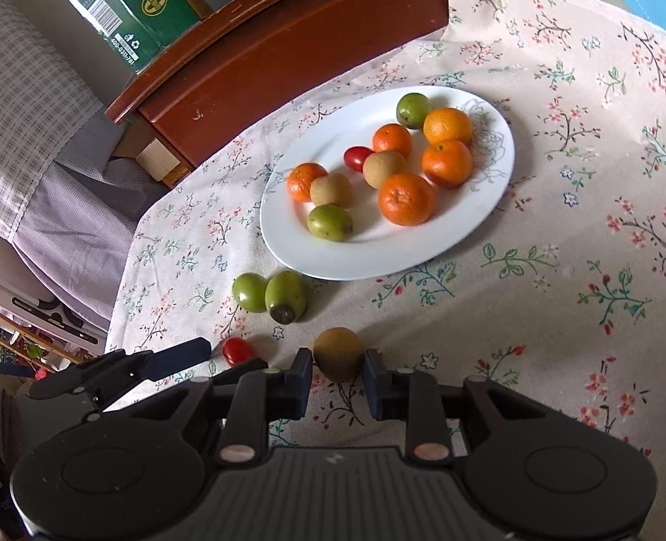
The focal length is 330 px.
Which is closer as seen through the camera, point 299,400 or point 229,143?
point 299,400

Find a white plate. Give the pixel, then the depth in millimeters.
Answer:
(285, 243), 236 millimeters

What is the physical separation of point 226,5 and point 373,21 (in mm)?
166

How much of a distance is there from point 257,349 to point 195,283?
0.120 m

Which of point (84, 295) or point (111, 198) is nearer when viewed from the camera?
point (111, 198)

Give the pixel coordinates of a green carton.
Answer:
[134, 21]

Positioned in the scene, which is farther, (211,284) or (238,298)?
(211,284)

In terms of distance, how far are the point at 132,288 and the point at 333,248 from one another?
0.292 meters

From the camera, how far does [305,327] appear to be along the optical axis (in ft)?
0.668

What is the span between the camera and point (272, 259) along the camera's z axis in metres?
0.252

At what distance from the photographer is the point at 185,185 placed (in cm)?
42.4

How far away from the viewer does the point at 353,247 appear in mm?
209

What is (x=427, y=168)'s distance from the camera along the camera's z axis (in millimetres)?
196

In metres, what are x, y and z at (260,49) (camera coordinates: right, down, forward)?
(-0.084, -0.256, 0.313)

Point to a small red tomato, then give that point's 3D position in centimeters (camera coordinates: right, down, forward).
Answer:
(236, 351), at (-6.3, 5.2, 20.2)

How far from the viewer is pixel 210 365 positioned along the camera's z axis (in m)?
0.229

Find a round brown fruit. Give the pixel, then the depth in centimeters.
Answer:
(338, 352), 14.0 centimeters

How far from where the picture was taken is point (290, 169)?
0.942 ft

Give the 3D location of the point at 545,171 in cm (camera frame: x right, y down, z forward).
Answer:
(13.7, -6.5, 17.4)

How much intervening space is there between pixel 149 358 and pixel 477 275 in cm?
20.8

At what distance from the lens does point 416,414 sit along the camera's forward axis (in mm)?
72
